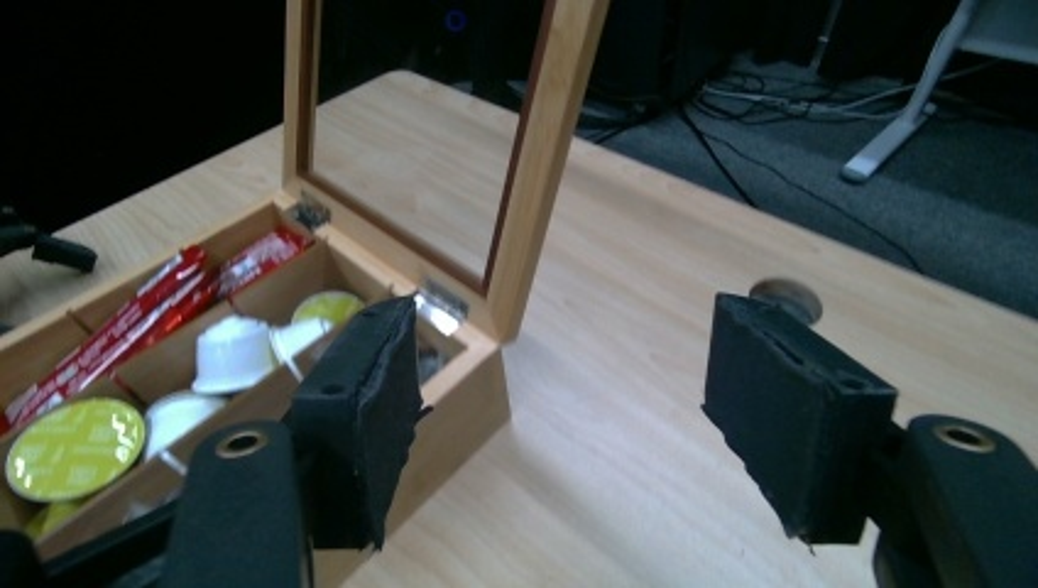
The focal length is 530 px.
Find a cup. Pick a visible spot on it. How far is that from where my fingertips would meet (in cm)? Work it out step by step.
Where the fingertips would meet: at (560, 334), depth ≈ 11.2 cm
Cup: at (236, 361), depth ≈ 29.2 cm
Forward = object depth − fingertip depth = 29.2 − 11.2 = 18.0 cm
Right of the fingertips ≈ -16.4 cm
Down from the fingertips ≈ 2.8 cm
Straight-line distance = √(forward² + right² + down²) = √(18.0² + (-16.4)² + 2.8²) = 24.5 cm
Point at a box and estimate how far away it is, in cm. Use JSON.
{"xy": [368, 258], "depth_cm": 33.0}
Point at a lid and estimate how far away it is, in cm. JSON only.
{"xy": [429, 170], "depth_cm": 32.4}
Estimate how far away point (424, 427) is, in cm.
26.2
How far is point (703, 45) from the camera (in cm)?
167.8
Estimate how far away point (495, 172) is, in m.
0.300
